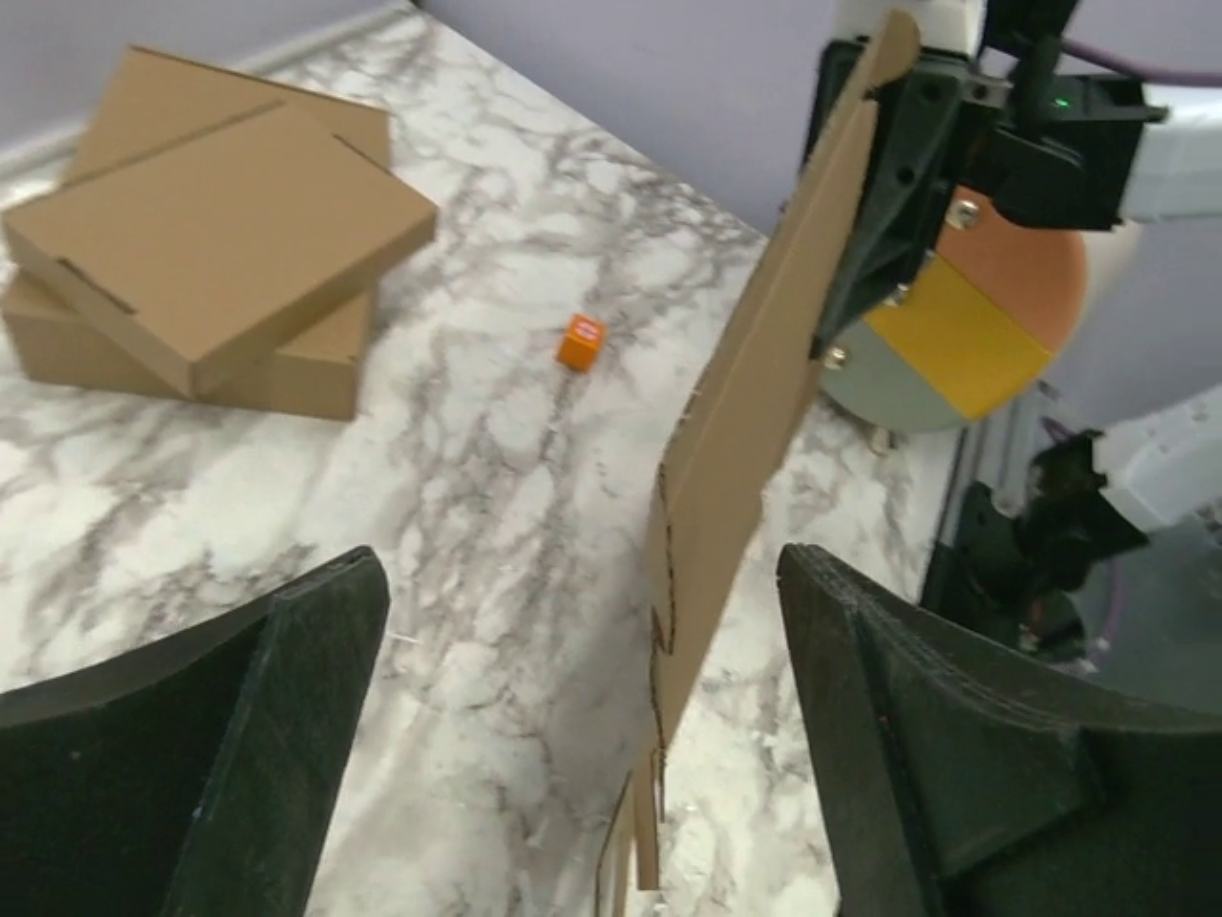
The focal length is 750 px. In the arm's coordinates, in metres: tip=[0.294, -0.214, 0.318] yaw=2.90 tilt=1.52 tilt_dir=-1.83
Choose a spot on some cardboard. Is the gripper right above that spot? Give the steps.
Cardboard: at (210, 247)
Going straight down, the gripper lands at: (410, 842)
Error right in the image ~ -0.164 m
Error up in the image ~ 0.275 m
Image right, in the arm's axes = (cos(yaw), sin(yaw)) = (cos(2.90), sin(2.90)) = (-0.971, 0.239)
Image up, in the arm's axes = (-sin(yaw), cos(yaw)) = (-0.239, -0.971)
Move = error right * image right + error up * image up = -0.164 * (-0.971, 0.239) + 0.275 * (-0.239, -0.971) = (0.094, -0.306) m
Target = tip + move = (0.294, -0.214) + (0.094, -0.306) = (0.388, -0.520) m
Length of the move = sqrt(0.094**2 + (-0.306)**2) = 0.320 m
Lined up (within 0.02 m)? 0.320 >= 0.02, so no
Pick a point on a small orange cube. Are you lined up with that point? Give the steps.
Small orange cube: at (583, 339)
Going straight down, the gripper lands at: (410, 842)
Error right in the image ~ 0.072 m
Error up in the image ~ 0.348 m
Image right, in the arm's axes = (cos(yaw), sin(yaw)) = (cos(2.90), sin(2.90)) = (-0.971, 0.239)
Image up, in the arm's axes = (-sin(yaw), cos(yaw)) = (-0.239, -0.971)
Move = error right * image right + error up * image up = 0.072 * (-0.971, 0.239) + 0.348 * (-0.239, -0.971) = (-0.153, -0.321) m
Target = tip + move = (0.294, -0.214) + (-0.153, -0.321) = (0.141, -0.535) m
Length of the move = sqrt((-0.153)**2 + (-0.321)**2) = 0.356 m
Lined up (within 0.02 m)? 0.356 >= 0.02, so no
